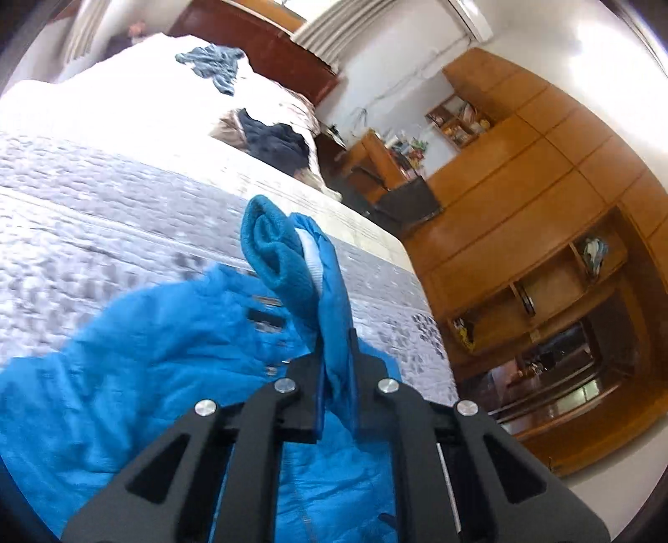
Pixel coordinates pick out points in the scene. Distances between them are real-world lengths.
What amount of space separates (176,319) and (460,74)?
3121 mm

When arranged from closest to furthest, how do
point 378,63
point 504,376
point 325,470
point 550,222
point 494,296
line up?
1. point 325,470
2. point 550,222
3. point 494,296
4. point 378,63
5. point 504,376

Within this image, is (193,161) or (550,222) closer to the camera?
(193,161)

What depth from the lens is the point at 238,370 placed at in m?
0.29

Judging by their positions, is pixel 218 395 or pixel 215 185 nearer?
pixel 218 395

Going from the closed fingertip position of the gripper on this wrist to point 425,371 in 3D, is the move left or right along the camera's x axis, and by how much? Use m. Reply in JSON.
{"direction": "right", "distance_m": 0.238}

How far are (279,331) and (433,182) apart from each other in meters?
2.01

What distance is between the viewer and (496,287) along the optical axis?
1427mm

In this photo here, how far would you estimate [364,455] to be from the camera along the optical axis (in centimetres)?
33.3

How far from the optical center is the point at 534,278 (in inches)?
55.63

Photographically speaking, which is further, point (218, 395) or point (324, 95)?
point (324, 95)

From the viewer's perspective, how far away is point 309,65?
6.185 feet

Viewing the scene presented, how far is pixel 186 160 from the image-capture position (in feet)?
1.33

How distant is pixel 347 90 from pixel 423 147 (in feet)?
3.89

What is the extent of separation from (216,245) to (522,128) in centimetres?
222.8

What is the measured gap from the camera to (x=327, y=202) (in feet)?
2.37

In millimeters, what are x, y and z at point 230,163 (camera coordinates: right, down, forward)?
(-232, -245, 498)

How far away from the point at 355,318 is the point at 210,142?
0.52 meters

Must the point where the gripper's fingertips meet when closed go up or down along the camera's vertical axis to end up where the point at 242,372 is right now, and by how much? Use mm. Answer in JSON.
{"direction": "down", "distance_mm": 89}

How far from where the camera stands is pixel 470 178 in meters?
1.69

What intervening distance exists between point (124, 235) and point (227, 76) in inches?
76.04

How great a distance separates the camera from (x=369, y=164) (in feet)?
8.54

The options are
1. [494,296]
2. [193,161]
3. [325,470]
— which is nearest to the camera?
[325,470]

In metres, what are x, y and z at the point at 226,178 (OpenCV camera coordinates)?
(-0.222, -0.195, 0.464)

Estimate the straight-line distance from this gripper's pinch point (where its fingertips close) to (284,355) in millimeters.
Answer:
247

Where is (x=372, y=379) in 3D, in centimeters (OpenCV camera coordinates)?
(1.3, 3.7, 8.4)

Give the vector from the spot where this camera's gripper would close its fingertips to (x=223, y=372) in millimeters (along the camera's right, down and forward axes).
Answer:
(-133, 84, 142)
